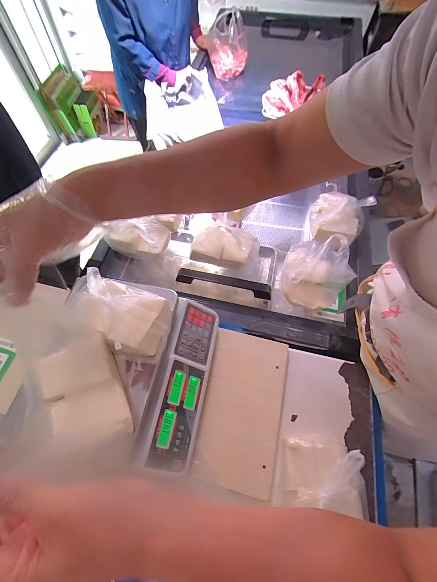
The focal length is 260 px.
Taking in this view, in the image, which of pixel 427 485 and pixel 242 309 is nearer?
pixel 242 309

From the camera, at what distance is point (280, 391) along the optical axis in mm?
549

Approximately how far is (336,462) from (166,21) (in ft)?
5.537

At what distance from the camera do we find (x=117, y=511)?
18.0cm

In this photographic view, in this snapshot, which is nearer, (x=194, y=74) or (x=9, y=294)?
(x=9, y=294)

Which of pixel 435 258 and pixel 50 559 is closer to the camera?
pixel 50 559

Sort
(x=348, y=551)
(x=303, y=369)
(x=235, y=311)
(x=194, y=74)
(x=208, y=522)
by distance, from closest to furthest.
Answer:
(x=208, y=522) < (x=348, y=551) < (x=303, y=369) < (x=235, y=311) < (x=194, y=74)

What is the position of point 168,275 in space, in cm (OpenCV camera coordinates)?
(-18.4, -5.4, 93.9)

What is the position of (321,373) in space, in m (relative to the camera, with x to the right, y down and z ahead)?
(0.228, 0.187, 0.591)

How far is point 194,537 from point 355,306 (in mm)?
508

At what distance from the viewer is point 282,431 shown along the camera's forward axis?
516 millimetres

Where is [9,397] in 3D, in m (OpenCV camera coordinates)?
(-0.435, 0.222, 0.504)

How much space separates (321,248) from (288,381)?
367 millimetres

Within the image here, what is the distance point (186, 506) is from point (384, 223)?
1479mm

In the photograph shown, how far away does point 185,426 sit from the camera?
46.1cm

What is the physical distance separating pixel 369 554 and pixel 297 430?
11.54 inches

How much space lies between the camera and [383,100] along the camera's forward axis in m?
0.237

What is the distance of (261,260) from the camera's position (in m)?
1.052

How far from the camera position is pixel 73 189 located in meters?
0.258

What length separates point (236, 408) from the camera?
0.519 m

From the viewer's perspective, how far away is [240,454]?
0.485m

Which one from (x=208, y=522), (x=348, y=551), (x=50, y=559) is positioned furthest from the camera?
(x=348, y=551)

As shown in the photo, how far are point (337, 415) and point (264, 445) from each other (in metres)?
0.171
